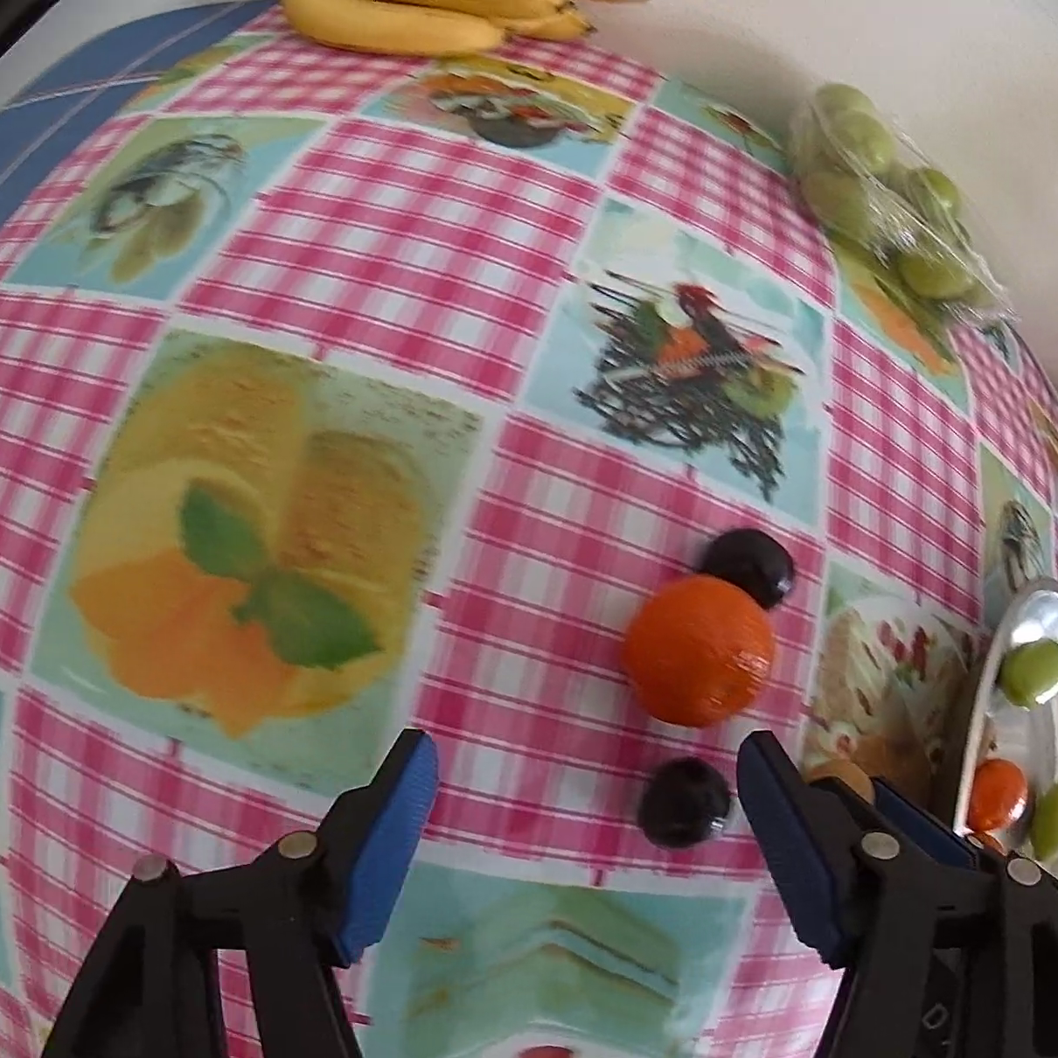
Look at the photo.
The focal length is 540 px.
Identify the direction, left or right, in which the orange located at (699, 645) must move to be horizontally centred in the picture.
left

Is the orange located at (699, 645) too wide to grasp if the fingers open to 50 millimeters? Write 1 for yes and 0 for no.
0

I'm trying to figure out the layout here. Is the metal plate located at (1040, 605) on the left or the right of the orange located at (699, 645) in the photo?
right

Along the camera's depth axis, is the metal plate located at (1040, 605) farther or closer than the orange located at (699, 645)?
farther

